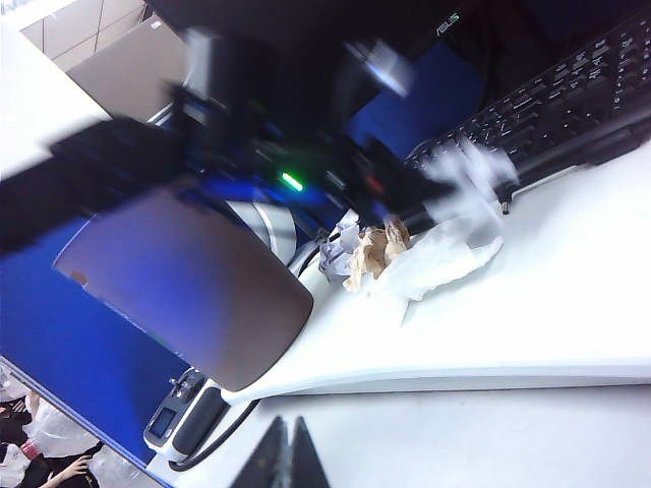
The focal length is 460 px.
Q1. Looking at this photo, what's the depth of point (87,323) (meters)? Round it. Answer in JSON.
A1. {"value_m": 0.82}

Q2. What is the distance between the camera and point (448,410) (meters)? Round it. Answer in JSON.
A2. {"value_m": 0.36}

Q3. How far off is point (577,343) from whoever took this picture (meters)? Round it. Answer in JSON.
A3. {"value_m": 0.24}

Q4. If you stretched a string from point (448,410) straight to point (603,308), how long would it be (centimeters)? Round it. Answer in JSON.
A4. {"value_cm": 15}

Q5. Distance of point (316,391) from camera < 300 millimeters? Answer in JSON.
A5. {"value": false}

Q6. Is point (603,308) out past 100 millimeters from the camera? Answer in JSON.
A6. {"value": true}

